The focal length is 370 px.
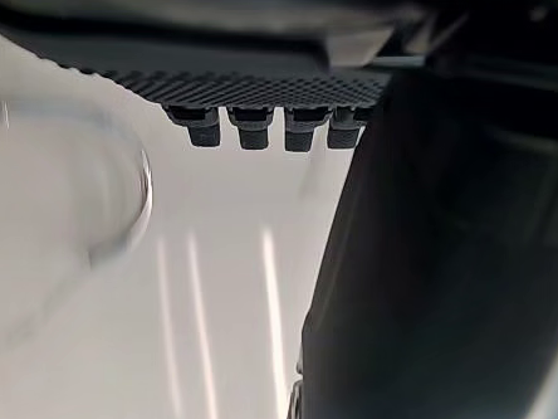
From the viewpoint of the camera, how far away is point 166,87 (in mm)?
78

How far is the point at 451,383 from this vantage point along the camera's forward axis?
5.2 cm

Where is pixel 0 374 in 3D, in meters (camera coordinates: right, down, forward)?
(-0.443, 0.262, 0.588)

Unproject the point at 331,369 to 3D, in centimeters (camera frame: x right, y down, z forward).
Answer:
(0.9, 2.6, 6.2)

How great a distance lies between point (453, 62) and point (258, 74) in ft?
0.10

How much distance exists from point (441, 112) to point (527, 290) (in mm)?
24

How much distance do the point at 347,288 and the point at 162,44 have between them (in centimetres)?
4.5

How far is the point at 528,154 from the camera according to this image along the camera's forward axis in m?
0.04

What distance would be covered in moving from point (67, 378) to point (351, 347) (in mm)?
734

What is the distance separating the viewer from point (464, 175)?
0.149 feet

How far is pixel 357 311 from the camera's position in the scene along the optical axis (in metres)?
0.06

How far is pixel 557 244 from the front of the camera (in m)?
0.04

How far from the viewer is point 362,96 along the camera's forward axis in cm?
7.3

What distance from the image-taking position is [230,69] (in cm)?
6.1

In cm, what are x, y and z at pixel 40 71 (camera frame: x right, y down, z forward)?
(-37.4, -21.8, 58.4)

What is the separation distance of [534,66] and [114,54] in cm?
5.7

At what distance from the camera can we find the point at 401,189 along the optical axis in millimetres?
51
